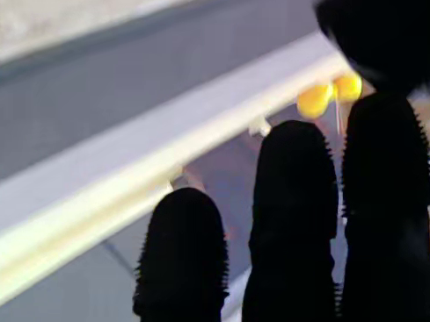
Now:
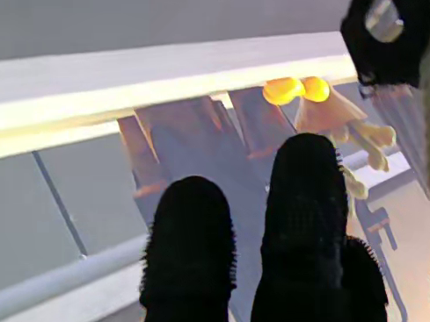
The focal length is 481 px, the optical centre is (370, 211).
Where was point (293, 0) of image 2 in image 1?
[298, 0]
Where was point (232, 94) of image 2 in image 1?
[269, 119]
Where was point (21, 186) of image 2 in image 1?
[100, 278]
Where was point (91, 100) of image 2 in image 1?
[138, 172]
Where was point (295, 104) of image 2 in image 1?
[332, 110]
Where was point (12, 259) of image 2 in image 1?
out of view
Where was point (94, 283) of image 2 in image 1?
out of view
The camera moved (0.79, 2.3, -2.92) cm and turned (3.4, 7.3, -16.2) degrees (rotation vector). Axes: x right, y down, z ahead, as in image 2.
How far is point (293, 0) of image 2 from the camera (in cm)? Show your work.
In image 1: (298, 0)
Lens distortion: small
With the camera's turn undone = (298, 0) rotated by (-3.4, -7.3, 16.2) degrees = (295, 9)
Disparity in y = 9 − 0 = 9 px, too small to triangulate
Depth ≈ 56.8 cm
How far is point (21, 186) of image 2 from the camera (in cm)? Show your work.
In image 1: (100, 278)
Lens distortion: small
With the camera's turn undone = (100, 278) rotated by (-3.4, -7.3, 16.2) degrees = (-2, 219)
Disparity in y = 219 − 186 = 33 px
Pixels from centre = 219 − 211 = 8 px
Depth = (focal length × move down − pixels from centre × move ahead) / disparity = (481 × 2.3 − 8 × (-2.92)) / 33 = (1106.3 − (-23.36)) / 33 = 1129.66 / 33 = 34.2 cm
